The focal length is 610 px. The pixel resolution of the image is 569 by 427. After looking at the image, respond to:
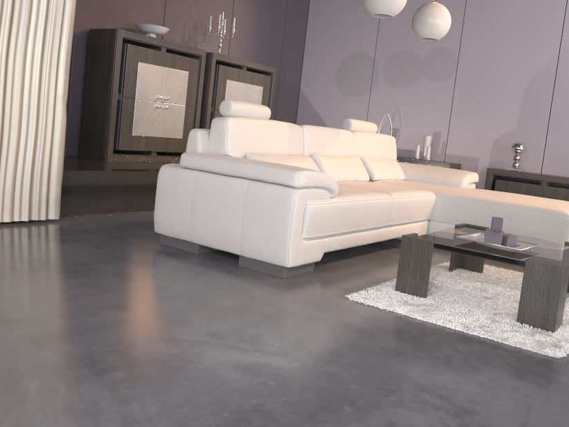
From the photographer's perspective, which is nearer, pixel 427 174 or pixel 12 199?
pixel 12 199

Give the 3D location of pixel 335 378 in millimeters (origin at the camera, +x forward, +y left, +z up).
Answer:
(1831, -151, -487)

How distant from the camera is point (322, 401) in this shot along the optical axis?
166 cm

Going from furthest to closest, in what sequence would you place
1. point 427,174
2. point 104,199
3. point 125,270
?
point 427,174, point 104,199, point 125,270

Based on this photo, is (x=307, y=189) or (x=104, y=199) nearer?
(x=307, y=189)

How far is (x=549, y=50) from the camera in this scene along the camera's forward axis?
612cm

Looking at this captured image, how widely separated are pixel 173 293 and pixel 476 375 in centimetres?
119

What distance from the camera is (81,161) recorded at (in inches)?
183

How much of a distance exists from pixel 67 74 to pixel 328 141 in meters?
1.81

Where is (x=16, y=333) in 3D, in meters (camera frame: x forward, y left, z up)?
(1.87, 0.83, -0.37)

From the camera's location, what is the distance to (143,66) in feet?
16.5

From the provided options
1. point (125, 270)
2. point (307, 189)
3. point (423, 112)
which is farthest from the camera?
point (423, 112)

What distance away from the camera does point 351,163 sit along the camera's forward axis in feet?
14.4

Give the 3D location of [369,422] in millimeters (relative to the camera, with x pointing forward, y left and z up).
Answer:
(1580, -215, -529)

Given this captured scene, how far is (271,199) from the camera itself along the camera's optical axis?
293 centimetres

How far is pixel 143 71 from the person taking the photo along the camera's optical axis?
5038 millimetres

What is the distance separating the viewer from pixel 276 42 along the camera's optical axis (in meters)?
7.20

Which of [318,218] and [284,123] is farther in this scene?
[284,123]

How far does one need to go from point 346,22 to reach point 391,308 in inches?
216

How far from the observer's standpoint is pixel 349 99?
7379 millimetres

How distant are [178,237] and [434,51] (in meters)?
4.56

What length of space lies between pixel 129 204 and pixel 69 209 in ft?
1.69

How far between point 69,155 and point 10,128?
1722mm
